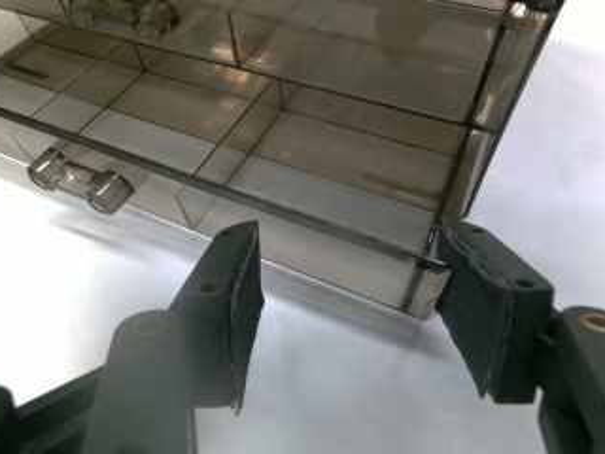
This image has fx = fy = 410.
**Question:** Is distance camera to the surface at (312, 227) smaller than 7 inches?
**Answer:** Yep.

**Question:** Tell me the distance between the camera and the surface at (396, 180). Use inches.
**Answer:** Looks like 5.9 inches.

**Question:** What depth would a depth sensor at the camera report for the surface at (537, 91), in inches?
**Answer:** The surface at (537, 91) sits about 6.8 inches away.

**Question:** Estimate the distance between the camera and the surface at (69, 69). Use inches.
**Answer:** Somewhere near 8.1 inches.

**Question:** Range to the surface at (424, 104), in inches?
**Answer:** Somewhere near 4.4 inches.

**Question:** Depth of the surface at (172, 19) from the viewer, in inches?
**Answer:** Estimated at 4.9 inches.

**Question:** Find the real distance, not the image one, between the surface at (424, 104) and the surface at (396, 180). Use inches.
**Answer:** Roughly 1.7 inches.

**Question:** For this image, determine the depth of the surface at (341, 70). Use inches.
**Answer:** The camera is 4.5 inches from the surface at (341, 70).

